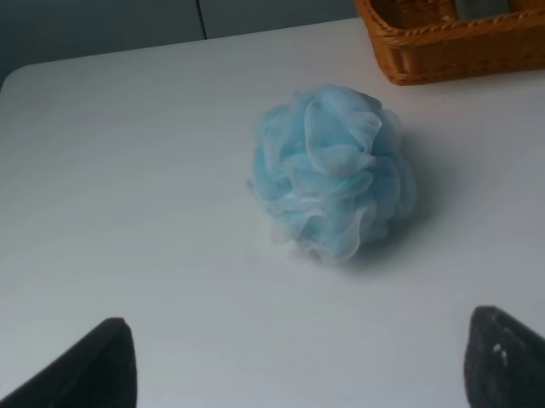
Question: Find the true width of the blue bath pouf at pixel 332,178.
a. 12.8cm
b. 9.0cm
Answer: a

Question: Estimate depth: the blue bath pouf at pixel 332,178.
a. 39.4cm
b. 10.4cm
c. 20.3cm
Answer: a

